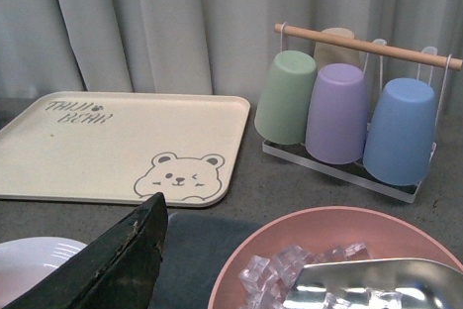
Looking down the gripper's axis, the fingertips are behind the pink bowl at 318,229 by 18.4 centimetres.
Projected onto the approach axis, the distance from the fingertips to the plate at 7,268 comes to 18.6 centimetres.
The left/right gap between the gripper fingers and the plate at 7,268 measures 29.2 centimetres left.
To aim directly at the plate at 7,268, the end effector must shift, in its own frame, down.
